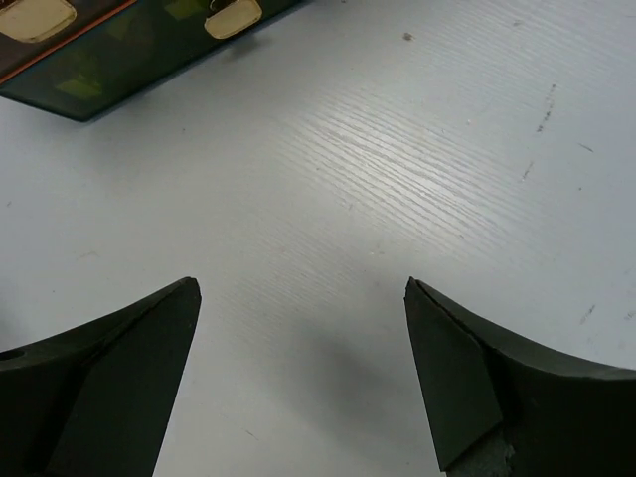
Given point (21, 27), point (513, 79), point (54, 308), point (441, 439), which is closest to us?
point (441, 439)

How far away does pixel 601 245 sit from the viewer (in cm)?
25.6

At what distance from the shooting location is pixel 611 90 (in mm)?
252

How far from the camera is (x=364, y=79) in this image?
0.286 m

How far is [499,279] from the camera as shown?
27.0 cm

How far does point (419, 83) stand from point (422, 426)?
0.816 ft

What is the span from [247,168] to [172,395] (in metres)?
0.213

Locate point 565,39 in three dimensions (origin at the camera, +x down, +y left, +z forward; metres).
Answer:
(-0.137, -0.165, 0.257)

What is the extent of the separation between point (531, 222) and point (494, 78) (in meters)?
0.103

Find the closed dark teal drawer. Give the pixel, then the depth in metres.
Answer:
[120, 70], 0.283 metres

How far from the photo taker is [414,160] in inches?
11.01

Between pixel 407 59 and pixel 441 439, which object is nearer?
pixel 441 439

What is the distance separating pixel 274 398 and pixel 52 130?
1.003ft

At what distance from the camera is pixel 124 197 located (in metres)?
0.331

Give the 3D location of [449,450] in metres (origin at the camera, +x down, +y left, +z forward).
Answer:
(0.055, -0.035, 0.102)

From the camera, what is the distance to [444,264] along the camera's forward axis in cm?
27.7

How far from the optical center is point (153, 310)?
10.9 cm

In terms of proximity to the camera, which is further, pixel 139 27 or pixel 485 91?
pixel 485 91
